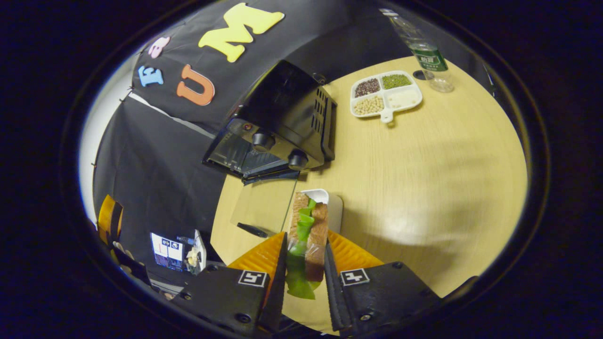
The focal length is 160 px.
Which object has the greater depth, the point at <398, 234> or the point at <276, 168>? The point at <276, 168>.
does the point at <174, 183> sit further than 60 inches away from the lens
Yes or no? No.
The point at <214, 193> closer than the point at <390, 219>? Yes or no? No.
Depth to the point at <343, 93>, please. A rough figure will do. 14 inches.
